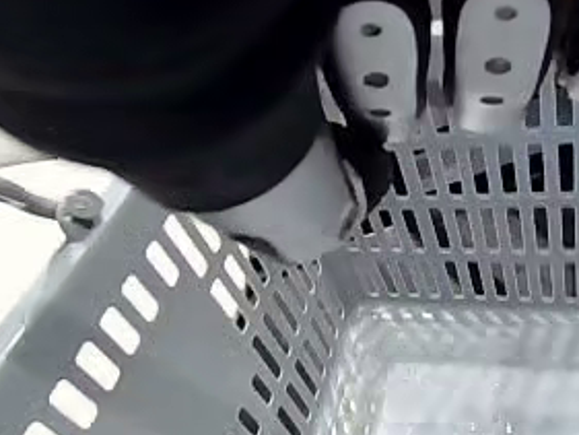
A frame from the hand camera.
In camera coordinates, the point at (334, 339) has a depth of 39 centimetres.
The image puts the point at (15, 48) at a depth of 6 centimetres.
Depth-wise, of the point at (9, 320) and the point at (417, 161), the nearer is the point at (9, 320).
